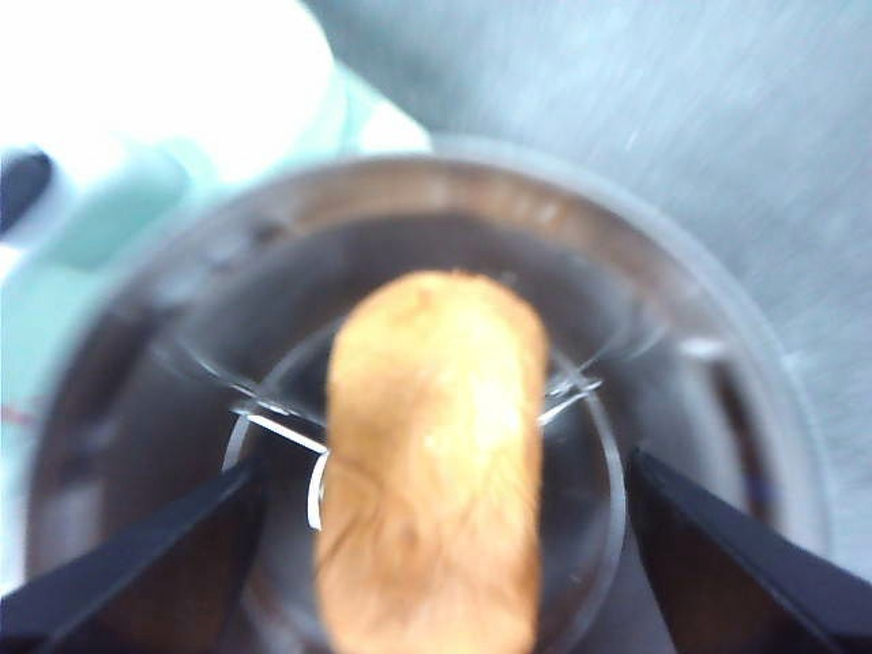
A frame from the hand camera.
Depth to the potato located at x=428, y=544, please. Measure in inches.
4.7 in
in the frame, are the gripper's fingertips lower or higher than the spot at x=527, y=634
higher
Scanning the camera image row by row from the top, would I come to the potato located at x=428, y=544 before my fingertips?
no
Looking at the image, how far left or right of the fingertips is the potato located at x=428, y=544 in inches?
0.2 in to the left
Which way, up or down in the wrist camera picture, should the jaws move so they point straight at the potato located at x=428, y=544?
down
